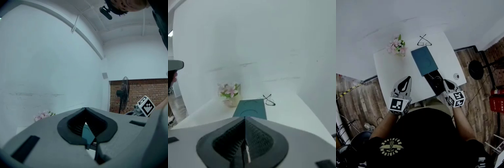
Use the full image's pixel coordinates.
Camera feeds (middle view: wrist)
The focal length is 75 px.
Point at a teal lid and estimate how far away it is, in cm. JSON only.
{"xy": [250, 109], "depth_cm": 38.0}
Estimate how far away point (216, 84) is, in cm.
71.3
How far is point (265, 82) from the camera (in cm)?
59.8
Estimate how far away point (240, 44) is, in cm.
58.2
